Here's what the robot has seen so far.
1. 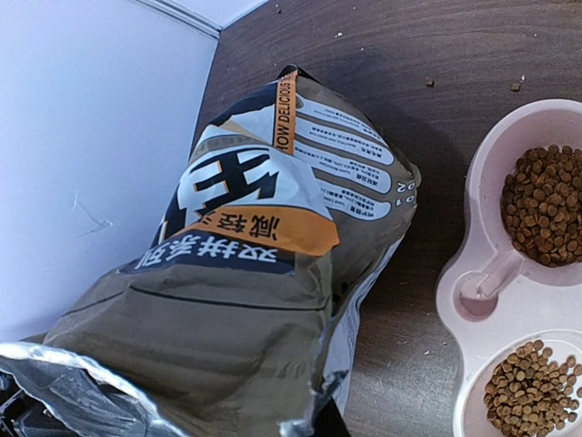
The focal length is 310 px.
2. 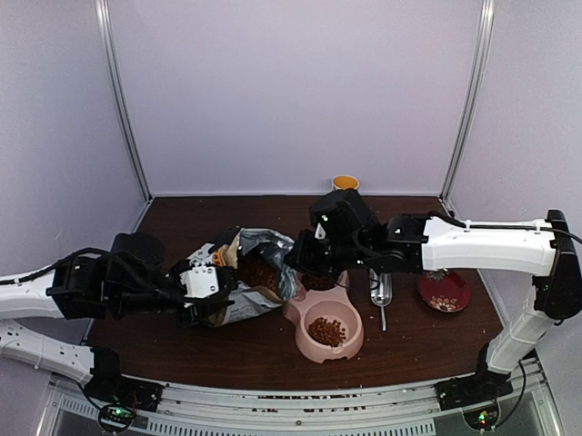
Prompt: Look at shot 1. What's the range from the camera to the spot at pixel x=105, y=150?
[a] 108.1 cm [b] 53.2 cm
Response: b

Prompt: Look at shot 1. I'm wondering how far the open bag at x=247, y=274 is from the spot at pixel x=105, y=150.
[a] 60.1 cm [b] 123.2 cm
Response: a

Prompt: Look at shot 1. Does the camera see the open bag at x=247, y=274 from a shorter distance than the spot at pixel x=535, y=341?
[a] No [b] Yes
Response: b

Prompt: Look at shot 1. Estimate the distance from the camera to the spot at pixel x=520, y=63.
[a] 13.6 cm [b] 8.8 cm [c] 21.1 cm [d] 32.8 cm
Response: c

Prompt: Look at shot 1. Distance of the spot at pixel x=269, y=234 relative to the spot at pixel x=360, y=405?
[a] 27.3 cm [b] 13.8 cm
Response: a

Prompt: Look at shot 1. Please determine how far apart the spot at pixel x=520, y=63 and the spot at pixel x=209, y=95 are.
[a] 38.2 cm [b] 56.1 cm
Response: b

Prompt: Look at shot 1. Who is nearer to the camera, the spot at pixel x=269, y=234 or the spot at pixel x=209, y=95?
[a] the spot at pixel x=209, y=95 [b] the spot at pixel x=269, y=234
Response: b

